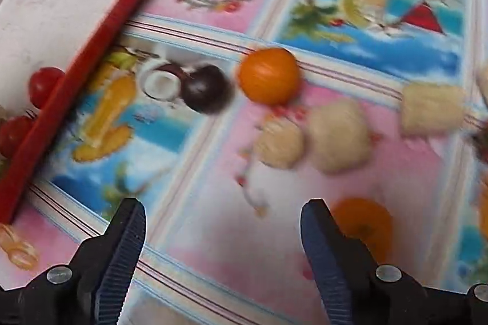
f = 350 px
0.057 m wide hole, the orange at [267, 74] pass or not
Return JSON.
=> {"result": true}
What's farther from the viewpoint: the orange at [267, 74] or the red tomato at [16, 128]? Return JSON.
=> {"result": "red tomato"}
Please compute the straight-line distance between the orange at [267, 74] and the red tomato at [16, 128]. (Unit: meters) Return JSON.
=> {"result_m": 0.170}
